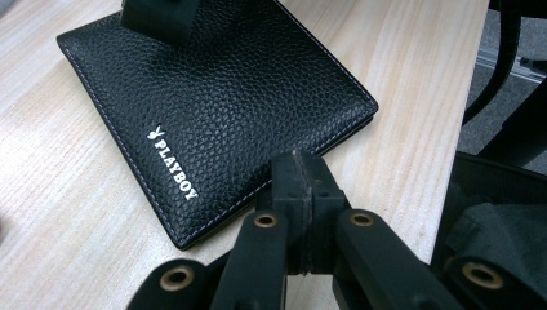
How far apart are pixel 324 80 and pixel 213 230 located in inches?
3.07

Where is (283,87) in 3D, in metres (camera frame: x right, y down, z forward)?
(0.005, -0.029, 0.121)

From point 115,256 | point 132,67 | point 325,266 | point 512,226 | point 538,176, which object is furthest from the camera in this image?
point 538,176

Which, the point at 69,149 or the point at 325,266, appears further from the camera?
the point at 69,149

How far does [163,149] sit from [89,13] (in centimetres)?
12.1

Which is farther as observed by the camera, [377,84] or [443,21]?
[443,21]

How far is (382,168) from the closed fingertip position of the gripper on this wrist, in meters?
0.038

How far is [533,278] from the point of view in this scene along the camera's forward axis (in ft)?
0.593

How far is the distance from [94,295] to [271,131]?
8.7 centimetres

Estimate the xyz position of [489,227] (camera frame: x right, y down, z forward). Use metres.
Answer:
(0.152, 0.051, 0.193)

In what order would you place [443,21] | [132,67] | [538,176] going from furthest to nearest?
[538,176] > [443,21] > [132,67]

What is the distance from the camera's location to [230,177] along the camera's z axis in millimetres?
105

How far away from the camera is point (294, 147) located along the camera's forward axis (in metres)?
0.111

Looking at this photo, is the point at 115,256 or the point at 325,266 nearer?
the point at 325,266

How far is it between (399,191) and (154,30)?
118 mm

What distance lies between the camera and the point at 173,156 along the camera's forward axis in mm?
107

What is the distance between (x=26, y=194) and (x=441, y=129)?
0.601ft

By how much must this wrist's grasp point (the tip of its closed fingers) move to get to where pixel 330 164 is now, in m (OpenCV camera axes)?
(0.015, -0.002, 0.009)

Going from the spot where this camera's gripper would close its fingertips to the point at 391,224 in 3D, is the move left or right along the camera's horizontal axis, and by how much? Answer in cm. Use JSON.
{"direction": "right", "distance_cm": 3.7}

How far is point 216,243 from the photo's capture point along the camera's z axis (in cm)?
10.5

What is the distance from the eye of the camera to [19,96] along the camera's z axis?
0.135 meters

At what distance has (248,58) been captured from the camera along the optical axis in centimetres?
12.6

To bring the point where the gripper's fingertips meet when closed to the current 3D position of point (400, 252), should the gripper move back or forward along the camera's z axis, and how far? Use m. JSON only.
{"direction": "back", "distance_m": 0.056}

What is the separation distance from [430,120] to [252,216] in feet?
0.355

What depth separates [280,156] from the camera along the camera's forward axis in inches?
3.99

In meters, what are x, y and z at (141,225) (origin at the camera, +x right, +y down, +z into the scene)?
(-0.051, 0.028, 0.108)

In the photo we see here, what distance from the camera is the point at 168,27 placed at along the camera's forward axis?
10.7 centimetres
